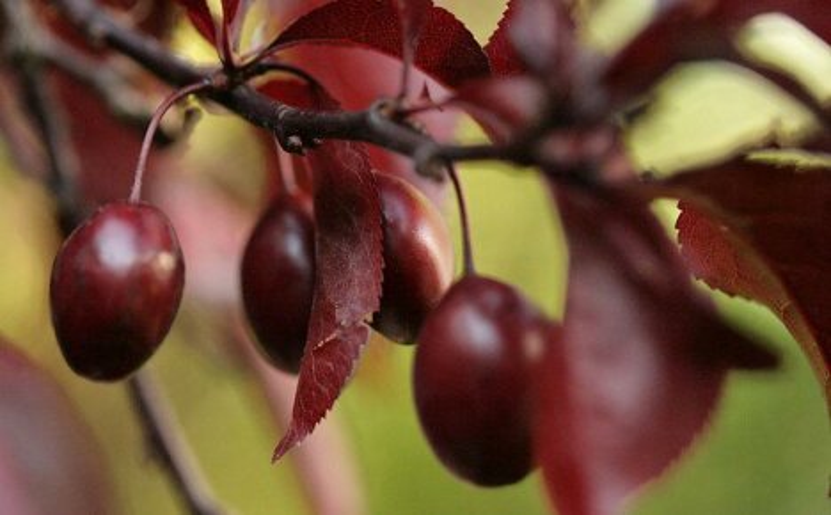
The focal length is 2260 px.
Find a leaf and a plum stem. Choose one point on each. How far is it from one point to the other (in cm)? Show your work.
Leaf: at (338, 281), depth ~ 28.3 cm
Plum stem: at (153, 132), depth ~ 29.8 cm
Offset in the image plane ~ 3.2 cm
Depth offset = 29.8 - 28.3 = 1.5 cm
Distance = sqrt(offset in the image plane**2 + depth offset**2) = sqrt(3.2**2 + 1.5**2) = 3.5 cm
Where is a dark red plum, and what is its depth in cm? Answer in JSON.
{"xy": [480, 380], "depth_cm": 25.1}
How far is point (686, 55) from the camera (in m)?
0.225
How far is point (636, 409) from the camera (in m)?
0.232
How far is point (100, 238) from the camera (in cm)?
27.4
